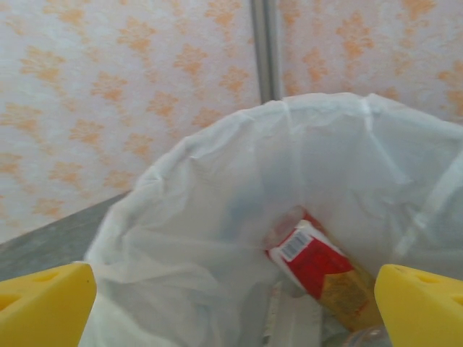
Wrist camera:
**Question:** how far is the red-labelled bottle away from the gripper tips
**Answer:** 20.9 centimeters

